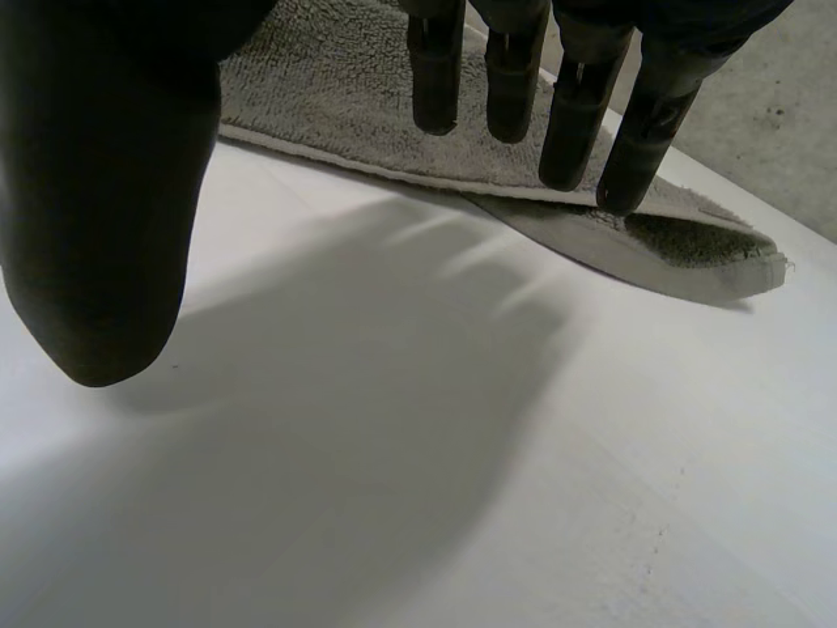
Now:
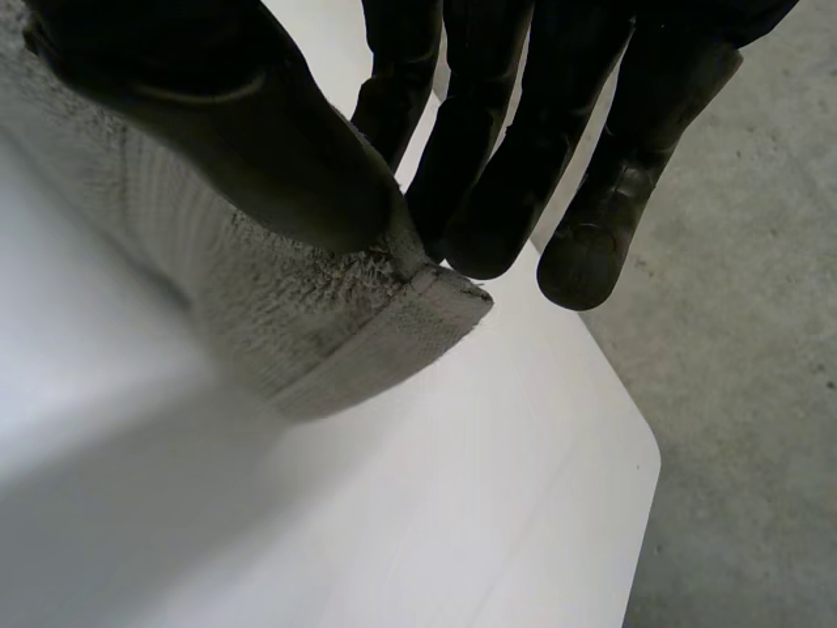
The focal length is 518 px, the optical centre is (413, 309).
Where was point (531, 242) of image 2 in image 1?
[809, 229]
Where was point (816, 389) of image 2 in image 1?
out of view
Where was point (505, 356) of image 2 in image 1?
out of view
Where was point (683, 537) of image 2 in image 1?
out of view
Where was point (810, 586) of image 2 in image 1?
out of view
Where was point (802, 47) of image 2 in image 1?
out of view
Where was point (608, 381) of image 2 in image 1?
out of view
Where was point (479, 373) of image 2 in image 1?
out of view
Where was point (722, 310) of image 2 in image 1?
out of view
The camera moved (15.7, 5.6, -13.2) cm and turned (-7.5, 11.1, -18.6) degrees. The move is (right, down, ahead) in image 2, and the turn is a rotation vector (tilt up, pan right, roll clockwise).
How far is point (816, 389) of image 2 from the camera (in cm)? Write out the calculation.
Same point in image 1: out of view, so can't triangulate
Estimated depth ≈ 60.1 cm
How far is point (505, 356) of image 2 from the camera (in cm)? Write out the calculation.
Same point in image 1: out of view, so can't triangulate
Estimated depth ≈ 54.9 cm
